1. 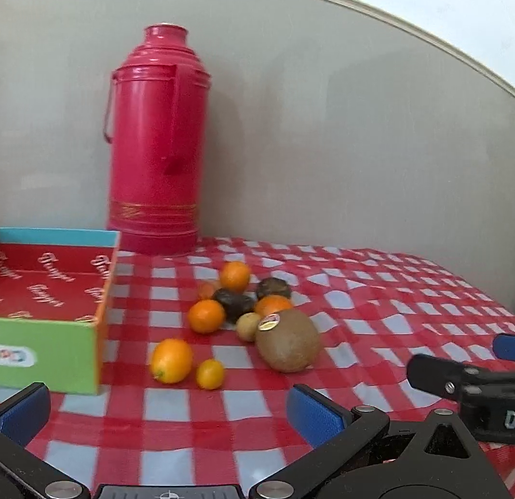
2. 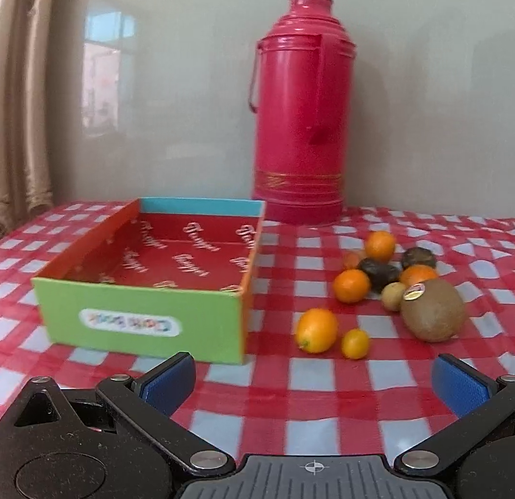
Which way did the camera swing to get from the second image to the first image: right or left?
Right.

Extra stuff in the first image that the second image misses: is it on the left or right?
Right.

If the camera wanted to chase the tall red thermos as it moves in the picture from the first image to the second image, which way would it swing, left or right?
Right.

